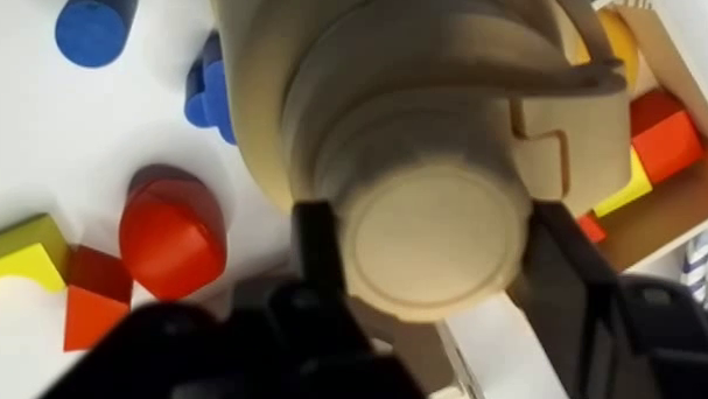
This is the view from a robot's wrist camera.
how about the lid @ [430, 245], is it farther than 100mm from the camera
Yes.
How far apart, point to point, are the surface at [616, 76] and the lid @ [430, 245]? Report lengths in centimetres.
6.2
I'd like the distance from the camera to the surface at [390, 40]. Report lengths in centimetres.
17.9
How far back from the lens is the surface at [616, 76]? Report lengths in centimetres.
19.3
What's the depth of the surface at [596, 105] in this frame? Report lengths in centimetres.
18.2
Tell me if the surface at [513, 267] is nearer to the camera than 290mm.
Yes.
